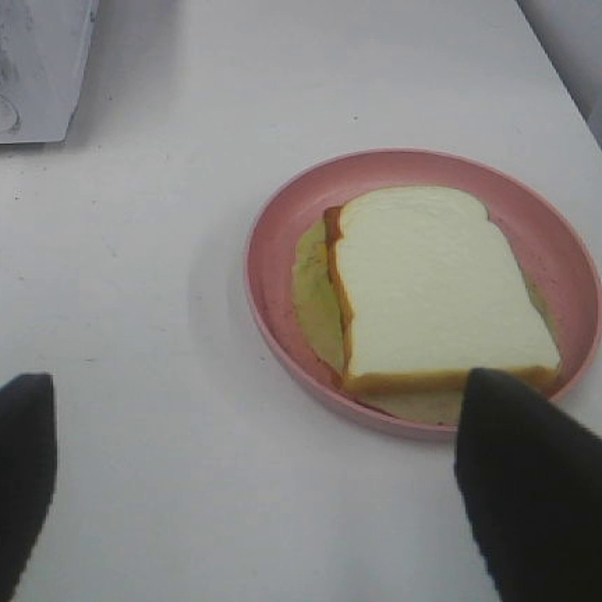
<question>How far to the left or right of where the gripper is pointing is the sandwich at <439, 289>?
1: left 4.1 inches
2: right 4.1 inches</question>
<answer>2: right 4.1 inches</answer>
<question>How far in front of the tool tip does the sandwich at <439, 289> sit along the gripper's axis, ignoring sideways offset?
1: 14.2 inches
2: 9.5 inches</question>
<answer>2: 9.5 inches</answer>
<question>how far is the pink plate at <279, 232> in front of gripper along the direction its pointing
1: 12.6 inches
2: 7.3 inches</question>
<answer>1: 12.6 inches</answer>
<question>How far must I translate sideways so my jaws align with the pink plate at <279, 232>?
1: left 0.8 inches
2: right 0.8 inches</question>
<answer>2: right 0.8 inches</answer>
